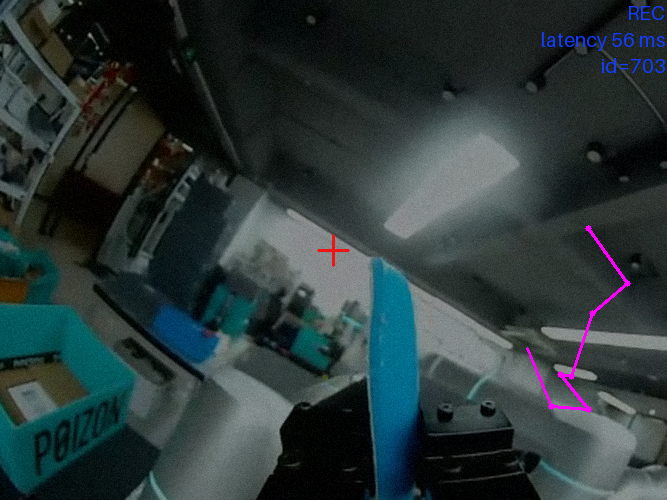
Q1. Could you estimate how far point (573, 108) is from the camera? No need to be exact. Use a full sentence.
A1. Relative to the camera, point (573, 108) sits at a depth of 1.5m.

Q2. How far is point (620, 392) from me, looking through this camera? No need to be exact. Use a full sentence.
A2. The estimated depth of point (620, 392) from the camera is 3.6m.

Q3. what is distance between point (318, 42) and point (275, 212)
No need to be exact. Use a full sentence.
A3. The straight-line distance between point (318, 42) and point (275, 212) is 3.0m.

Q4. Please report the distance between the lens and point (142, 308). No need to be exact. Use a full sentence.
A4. The scene depth at point (142, 308) is 1.5m.

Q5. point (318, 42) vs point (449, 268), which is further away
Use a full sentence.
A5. Seen from the camera, of point (318, 42) and point (449, 268) the further one is point (449, 268).

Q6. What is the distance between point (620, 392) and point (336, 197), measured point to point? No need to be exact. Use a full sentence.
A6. The actual distance between point (620, 392) and point (336, 197) is close to 6.4m.

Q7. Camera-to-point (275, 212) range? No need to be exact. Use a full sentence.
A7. From the viewpoint of this photo, point (275, 212) is 5.0m away.

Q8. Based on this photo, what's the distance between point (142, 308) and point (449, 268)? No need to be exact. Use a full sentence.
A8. A straight line from point (142, 308) to point (449, 268) would be 4.2m long.

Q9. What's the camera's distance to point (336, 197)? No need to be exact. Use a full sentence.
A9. The camera sees point (336, 197) at a depth of 4.8m.

